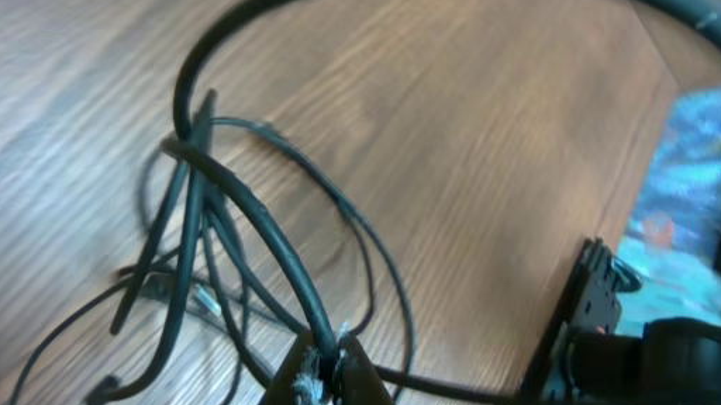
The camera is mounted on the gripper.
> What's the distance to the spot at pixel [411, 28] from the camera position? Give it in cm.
I'd estimate 46.2 centimetres.
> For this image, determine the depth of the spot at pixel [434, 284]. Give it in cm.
43.3 centimetres, roughly.
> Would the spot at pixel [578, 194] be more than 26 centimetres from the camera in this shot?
yes
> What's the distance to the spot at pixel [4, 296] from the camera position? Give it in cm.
Estimated at 25.2 centimetres.
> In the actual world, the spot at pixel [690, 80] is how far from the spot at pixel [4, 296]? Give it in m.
I get 0.959 metres.
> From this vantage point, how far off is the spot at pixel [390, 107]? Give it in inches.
It's 17.0 inches away.
